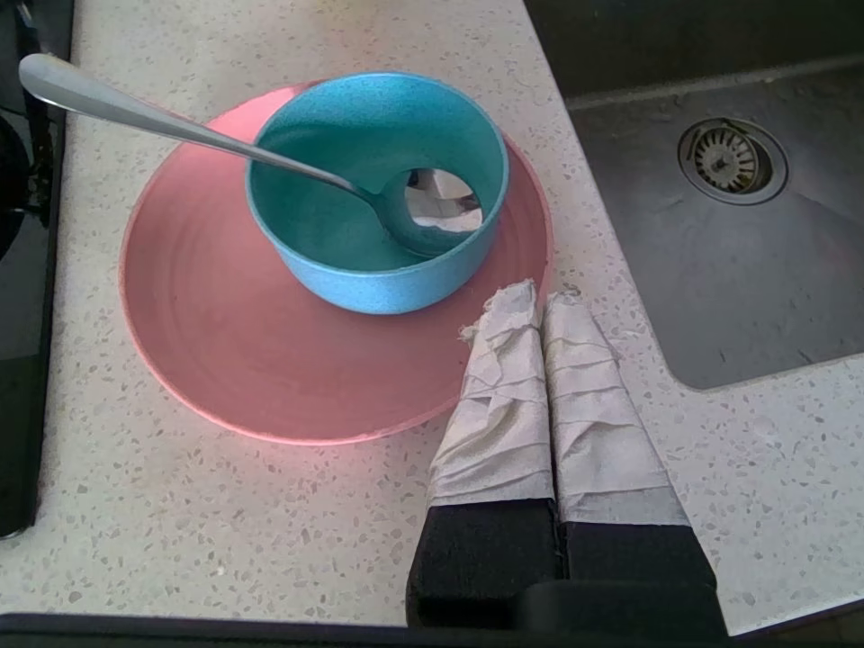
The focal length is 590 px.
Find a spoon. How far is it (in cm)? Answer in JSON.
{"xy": [425, 205], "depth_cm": 27.6}
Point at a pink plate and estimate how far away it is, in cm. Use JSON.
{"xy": [305, 372], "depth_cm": 26.6}
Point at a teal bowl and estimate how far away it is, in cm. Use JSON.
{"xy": [377, 124], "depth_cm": 29.8}
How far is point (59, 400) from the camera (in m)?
0.269
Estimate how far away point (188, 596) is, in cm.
23.6
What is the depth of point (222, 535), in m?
0.246
